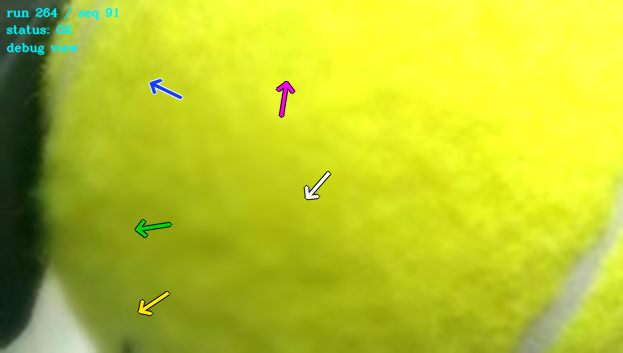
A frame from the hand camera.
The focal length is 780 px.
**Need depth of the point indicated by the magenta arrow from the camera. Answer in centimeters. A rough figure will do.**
5

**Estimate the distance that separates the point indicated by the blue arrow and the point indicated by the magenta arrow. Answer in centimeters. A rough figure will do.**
1

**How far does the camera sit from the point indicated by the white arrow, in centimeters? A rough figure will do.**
5

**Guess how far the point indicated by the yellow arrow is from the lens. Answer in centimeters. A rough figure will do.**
6

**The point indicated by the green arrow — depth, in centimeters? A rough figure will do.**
6

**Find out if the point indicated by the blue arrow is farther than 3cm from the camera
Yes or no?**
Yes

